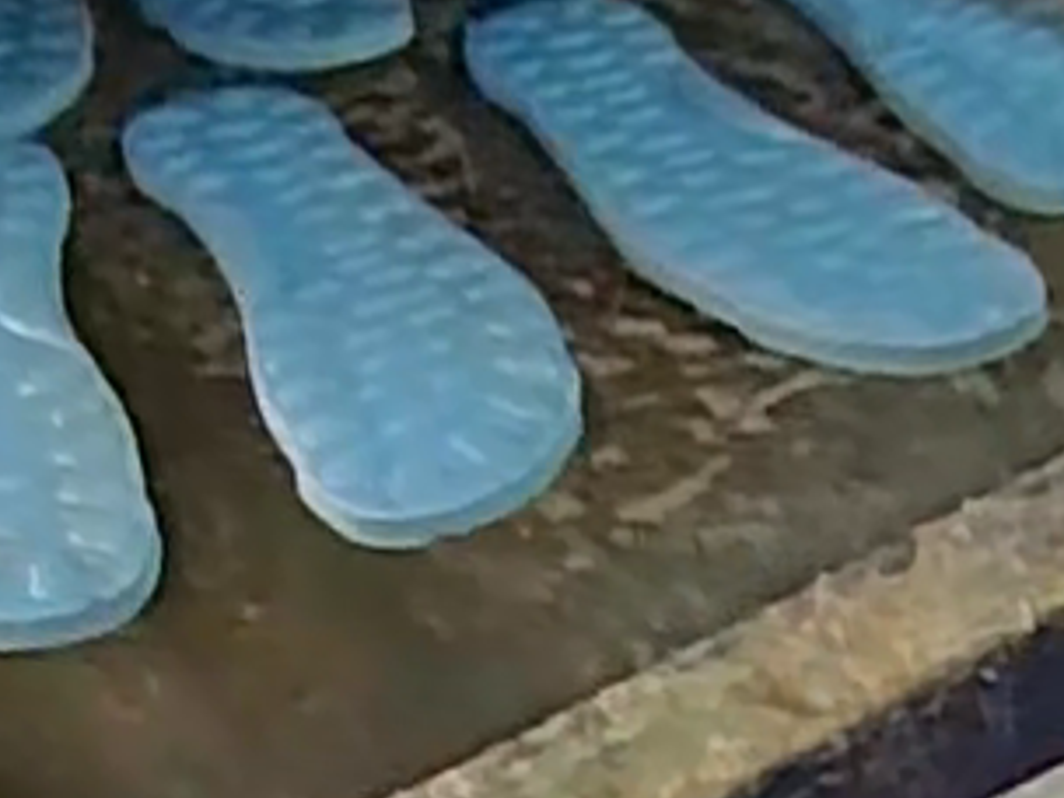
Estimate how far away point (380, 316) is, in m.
0.662
